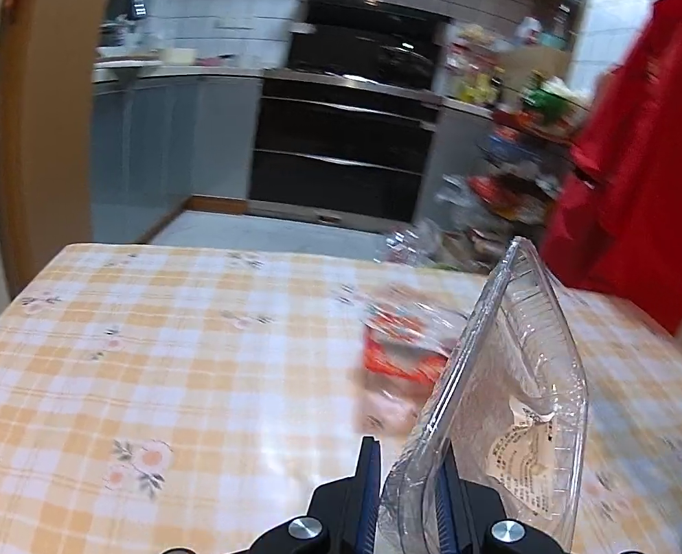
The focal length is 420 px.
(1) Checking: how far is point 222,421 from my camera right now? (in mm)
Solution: ~370 millimeters
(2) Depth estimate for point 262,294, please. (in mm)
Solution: ~586 millimeters
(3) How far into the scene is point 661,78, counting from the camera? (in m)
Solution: ~0.617 meters
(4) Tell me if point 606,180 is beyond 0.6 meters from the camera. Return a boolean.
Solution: true
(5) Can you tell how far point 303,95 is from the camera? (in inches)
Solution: ~77.6 inches
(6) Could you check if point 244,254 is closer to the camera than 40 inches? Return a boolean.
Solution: true
